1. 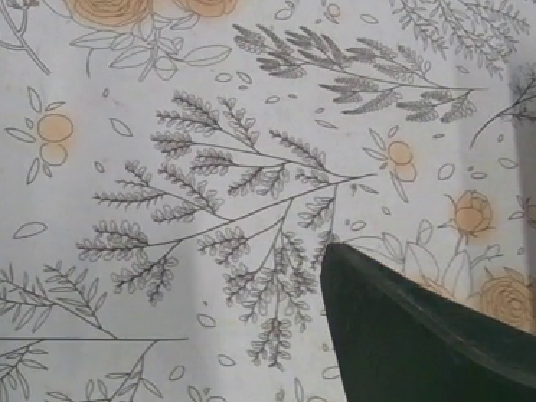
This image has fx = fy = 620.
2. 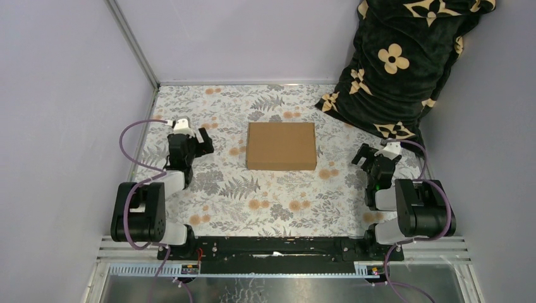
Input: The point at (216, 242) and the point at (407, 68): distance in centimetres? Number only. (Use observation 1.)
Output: 11.7
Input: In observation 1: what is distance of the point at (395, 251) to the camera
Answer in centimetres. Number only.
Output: 25.3
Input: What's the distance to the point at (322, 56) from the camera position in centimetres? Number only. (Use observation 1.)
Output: 26.4
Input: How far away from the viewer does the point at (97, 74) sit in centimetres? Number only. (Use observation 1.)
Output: 22.7
